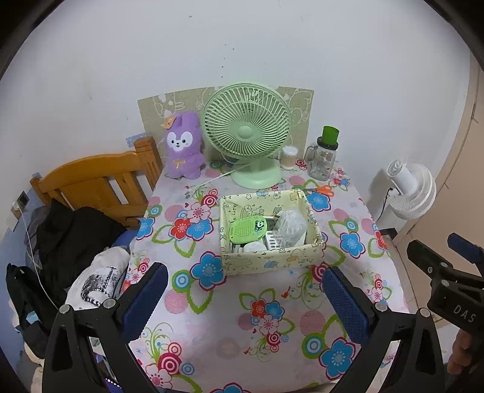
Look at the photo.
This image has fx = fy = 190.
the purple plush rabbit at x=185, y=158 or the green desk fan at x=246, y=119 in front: The green desk fan.
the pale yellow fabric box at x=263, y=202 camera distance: 0.438 metres.
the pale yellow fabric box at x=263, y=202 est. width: 0.199 metres.
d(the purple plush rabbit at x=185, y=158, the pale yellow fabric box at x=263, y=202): 0.306 metres.
